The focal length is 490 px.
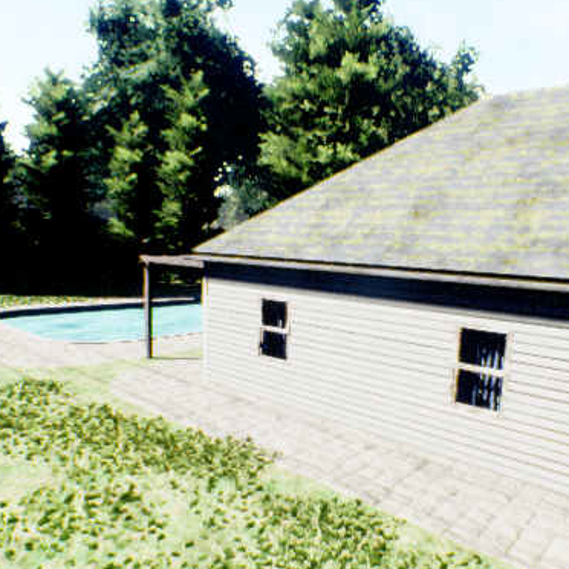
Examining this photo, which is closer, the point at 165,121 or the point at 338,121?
the point at 338,121

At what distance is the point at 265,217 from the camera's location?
42.3ft

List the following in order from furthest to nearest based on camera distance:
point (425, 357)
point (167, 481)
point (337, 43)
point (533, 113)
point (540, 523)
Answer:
point (337, 43), point (533, 113), point (425, 357), point (167, 481), point (540, 523)

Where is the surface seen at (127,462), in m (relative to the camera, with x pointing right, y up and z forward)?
(-2.58, -3.00, 8.21)

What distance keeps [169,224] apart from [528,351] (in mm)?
37075

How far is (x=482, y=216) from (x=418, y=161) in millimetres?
3308

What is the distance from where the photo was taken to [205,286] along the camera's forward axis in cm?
1324

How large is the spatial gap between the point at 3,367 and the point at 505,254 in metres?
13.4

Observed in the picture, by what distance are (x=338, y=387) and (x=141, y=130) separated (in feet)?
107

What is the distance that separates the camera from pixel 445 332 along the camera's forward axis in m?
8.54

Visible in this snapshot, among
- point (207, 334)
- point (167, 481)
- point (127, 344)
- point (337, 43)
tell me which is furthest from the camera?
point (337, 43)

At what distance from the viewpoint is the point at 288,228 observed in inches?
469

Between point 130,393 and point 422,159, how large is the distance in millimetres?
9030

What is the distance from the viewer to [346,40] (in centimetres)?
3815

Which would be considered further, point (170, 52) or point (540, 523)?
point (170, 52)

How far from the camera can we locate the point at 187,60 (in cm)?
4853

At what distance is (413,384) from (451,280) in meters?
2.24

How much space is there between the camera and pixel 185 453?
866 cm

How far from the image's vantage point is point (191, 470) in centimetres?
802

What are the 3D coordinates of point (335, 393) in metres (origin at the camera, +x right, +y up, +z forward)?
(1.13, -2.38, 10.33)

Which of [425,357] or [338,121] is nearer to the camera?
[425,357]

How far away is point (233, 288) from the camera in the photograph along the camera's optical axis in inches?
492

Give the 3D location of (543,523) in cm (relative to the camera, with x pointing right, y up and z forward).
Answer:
(370, -341, 635)
